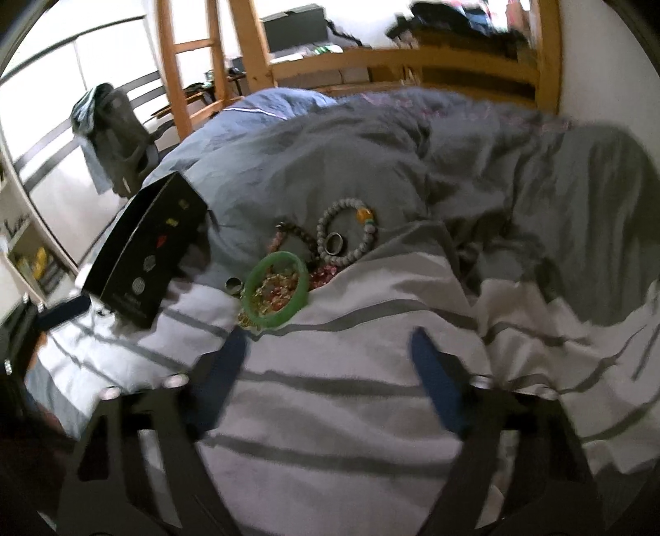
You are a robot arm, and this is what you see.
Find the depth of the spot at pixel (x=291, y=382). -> Looks like 0.137 meters.
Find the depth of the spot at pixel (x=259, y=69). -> Looks like 0.698 meters.
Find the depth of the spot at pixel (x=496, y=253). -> Looks like 0.218 meters.
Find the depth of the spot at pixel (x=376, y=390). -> Looks like 0.120 meters.
